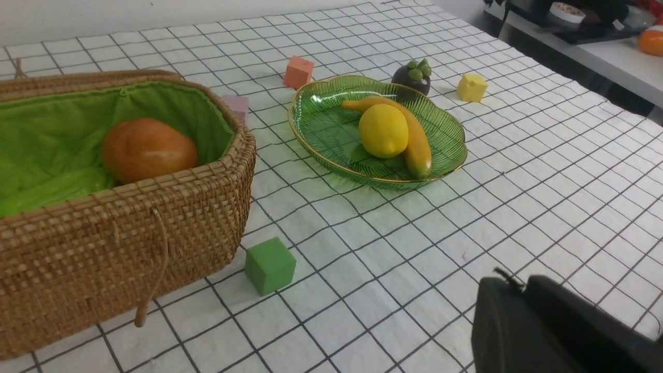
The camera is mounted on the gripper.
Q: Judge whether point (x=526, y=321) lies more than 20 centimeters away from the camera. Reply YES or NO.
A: NO
